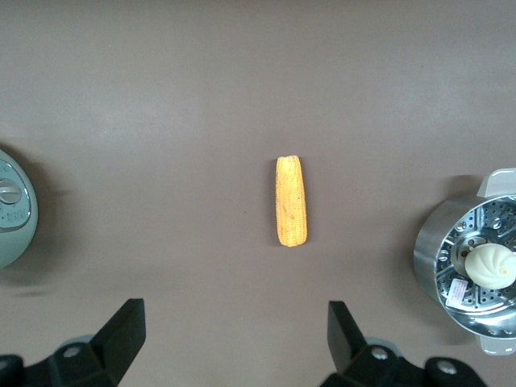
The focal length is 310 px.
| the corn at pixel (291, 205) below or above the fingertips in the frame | above |
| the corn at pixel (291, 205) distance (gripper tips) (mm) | 363 |
